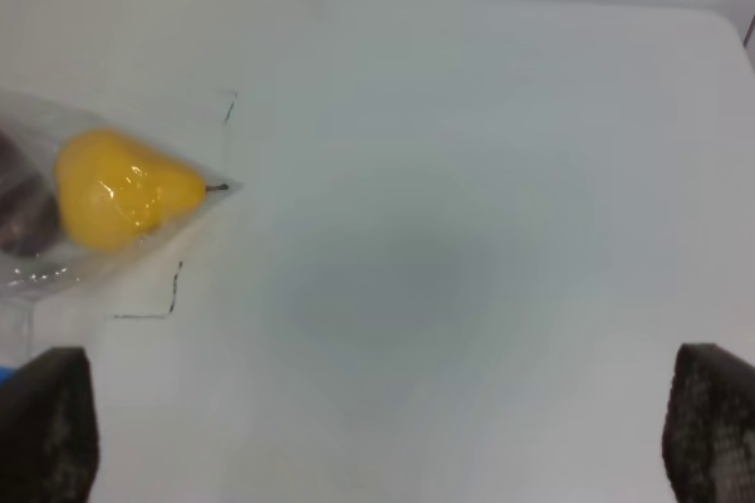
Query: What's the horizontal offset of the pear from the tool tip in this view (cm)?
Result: left 15.0
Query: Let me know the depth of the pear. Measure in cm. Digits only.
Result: 47.3
